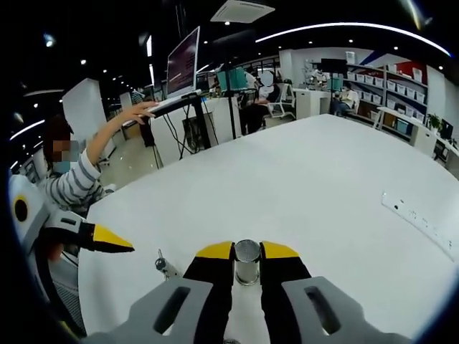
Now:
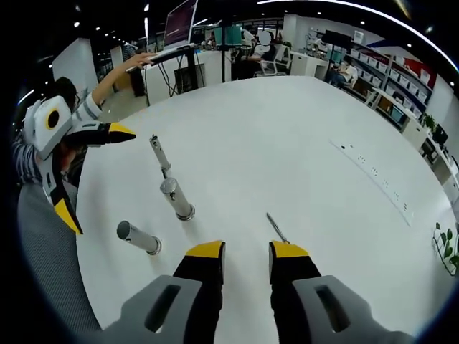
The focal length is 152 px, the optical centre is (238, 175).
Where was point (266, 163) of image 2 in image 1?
[324, 266]
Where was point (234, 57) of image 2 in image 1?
[239, 102]
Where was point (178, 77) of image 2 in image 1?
[187, 127]
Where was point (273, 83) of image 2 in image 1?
[295, 131]
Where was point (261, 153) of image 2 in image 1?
[315, 250]
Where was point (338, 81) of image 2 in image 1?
[342, 109]
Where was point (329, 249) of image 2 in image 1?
out of view
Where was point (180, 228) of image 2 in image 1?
out of view
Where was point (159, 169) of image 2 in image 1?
hidden
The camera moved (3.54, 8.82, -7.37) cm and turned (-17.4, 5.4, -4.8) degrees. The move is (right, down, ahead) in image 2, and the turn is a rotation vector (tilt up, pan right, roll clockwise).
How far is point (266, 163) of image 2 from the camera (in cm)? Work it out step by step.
In image 1: (324, 266)
Lens distortion: too large to triangulate
Depth ≈ 24.5 cm
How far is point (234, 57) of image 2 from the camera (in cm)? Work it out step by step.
In image 1: (239, 102)
Lens distortion: too large to triangulate
Depth ≈ 186.0 cm
